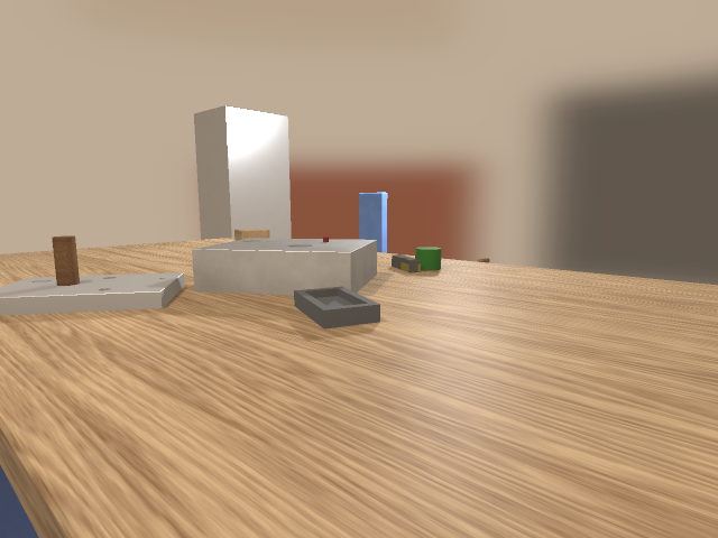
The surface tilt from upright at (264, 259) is 0°.
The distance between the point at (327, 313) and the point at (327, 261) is 130 mm.
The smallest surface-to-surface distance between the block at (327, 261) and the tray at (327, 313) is 18 mm.
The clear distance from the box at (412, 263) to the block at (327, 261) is 52 mm.
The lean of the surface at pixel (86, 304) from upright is 0°.
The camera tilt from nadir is 81°.
